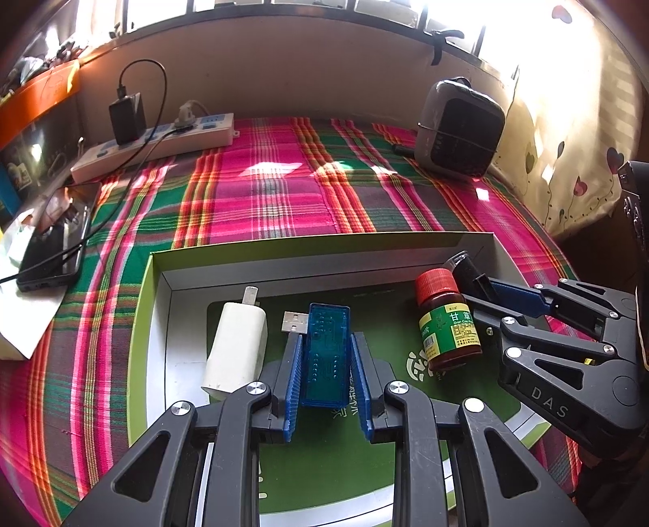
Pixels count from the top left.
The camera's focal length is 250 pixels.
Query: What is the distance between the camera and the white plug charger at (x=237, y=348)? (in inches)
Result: 3.6in
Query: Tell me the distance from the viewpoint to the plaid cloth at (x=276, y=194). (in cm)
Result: 21.1cm
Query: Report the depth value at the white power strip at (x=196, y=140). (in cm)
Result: 24.8cm
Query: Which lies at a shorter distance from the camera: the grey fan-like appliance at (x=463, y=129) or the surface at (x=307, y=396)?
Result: the surface at (x=307, y=396)
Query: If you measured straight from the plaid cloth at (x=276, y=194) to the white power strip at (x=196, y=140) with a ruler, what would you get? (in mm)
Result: 154mm
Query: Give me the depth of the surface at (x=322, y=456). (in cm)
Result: 9.7cm
